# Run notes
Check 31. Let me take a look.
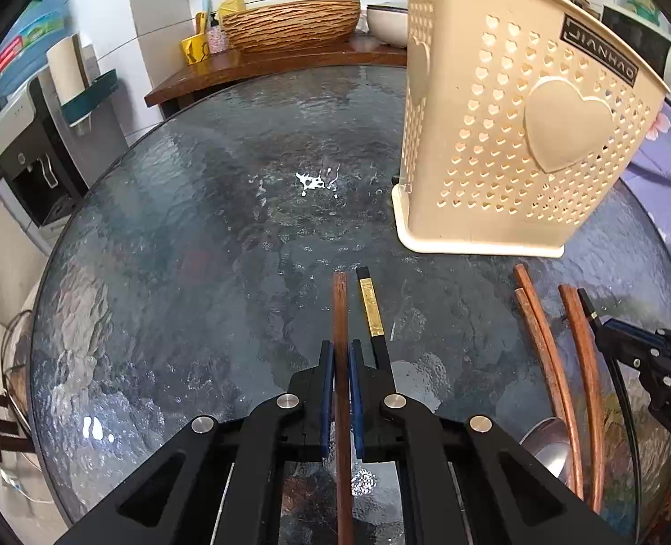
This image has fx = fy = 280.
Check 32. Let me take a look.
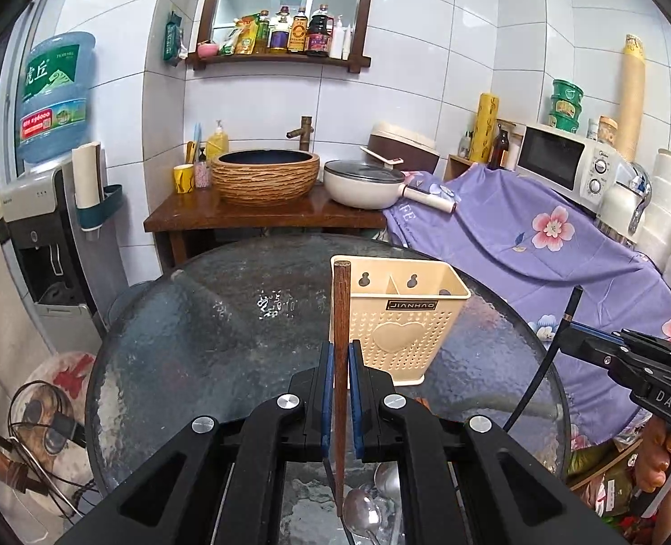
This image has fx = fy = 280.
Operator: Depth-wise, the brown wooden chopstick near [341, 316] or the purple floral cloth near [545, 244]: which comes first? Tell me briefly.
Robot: the brown wooden chopstick
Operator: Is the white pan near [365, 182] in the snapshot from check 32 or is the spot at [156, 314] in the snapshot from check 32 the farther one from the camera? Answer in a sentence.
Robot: The white pan near [365, 182] in the snapshot from check 32 is the more distant one.
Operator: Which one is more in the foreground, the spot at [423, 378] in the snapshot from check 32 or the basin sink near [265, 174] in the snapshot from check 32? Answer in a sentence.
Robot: The spot at [423, 378] in the snapshot from check 32 is in front.
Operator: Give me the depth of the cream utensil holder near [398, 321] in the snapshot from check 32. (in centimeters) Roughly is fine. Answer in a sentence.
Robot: The cream utensil holder near [398, 321] in the snapshot from check 32 sits about 27 centimetres away.
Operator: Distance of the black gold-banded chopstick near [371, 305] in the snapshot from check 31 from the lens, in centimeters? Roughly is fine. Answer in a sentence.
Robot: It's roughly 14 centimetres from the lens.
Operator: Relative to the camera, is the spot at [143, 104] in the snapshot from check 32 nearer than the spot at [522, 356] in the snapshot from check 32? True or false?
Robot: False.
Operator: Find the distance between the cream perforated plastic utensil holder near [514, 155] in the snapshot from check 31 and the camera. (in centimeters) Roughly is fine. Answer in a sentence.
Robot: I'd estimate 10 centimetres.
